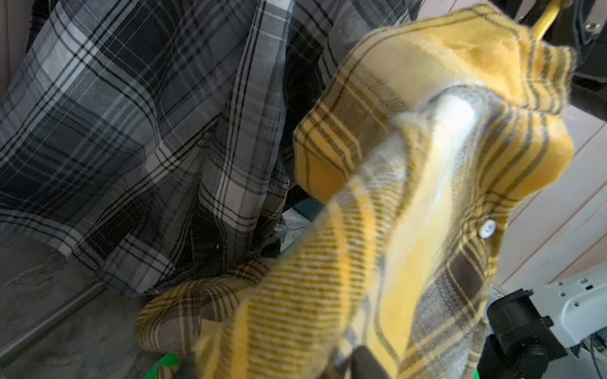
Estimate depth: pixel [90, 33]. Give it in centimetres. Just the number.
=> 24.8
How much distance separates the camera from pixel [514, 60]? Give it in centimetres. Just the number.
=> 15.1
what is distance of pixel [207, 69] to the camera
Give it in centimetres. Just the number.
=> 25.1
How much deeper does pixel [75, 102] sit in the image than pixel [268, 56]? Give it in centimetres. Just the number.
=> 4.3
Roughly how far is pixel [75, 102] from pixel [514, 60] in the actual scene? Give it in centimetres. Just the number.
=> 31.1
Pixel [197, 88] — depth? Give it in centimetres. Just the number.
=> 26.1
